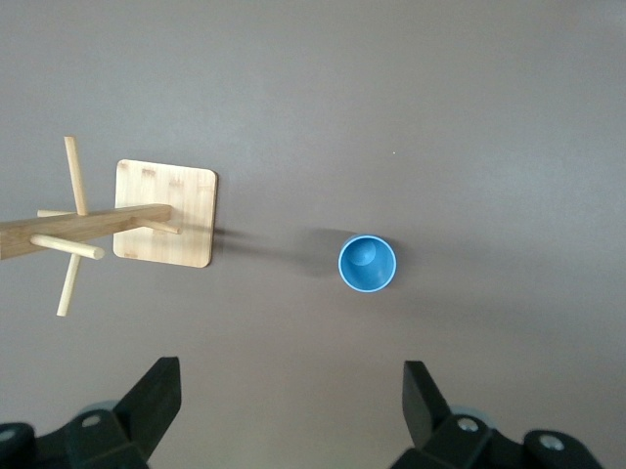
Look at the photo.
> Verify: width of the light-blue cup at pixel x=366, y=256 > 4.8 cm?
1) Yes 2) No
1
